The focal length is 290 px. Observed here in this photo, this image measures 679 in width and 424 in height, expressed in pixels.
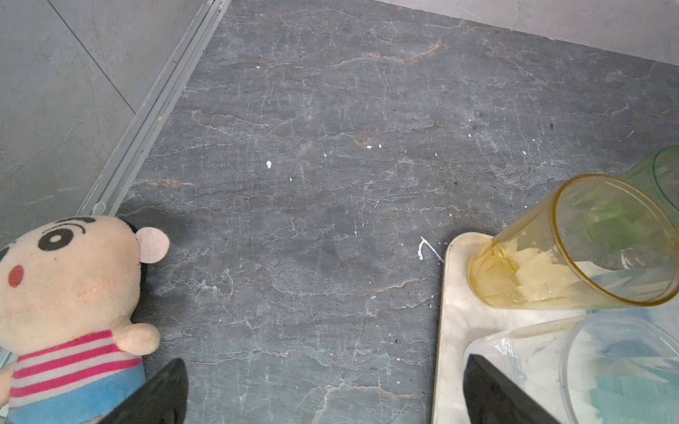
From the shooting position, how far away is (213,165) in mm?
343

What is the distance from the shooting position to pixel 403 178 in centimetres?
35.6

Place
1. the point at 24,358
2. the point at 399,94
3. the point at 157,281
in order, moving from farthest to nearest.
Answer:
the point at 399,94 > the point at 157,281 > the point at 24,358

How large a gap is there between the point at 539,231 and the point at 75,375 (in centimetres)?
34.1

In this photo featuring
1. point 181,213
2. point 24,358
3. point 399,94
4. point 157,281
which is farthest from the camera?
point 399,94

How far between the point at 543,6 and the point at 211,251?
587mm

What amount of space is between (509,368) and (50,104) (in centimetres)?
49.6

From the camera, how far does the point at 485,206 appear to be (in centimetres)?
35.0

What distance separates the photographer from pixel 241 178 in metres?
0.34

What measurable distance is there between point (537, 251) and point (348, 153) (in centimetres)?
22.5

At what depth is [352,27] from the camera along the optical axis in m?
0.45

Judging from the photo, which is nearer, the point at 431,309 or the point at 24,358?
the point at 24,358

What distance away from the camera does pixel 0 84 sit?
0.831 feet

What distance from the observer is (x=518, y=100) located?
41.8 cm

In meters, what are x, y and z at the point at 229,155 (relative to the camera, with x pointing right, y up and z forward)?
(-0.137, 0.066, 0.349)

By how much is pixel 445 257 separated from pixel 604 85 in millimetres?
377

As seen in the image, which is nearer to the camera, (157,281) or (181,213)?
(157,281)

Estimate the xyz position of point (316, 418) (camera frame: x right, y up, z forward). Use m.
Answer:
(-0.022, -0.176, 0.256)

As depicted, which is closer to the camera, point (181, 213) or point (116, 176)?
point (181, 213)

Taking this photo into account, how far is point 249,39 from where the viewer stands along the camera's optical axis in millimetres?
425

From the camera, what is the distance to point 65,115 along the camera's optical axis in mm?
316

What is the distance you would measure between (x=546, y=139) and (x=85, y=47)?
582 millimetres

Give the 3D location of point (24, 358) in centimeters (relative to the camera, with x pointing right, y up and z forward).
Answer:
(-23.1, -10.1, 19.8)
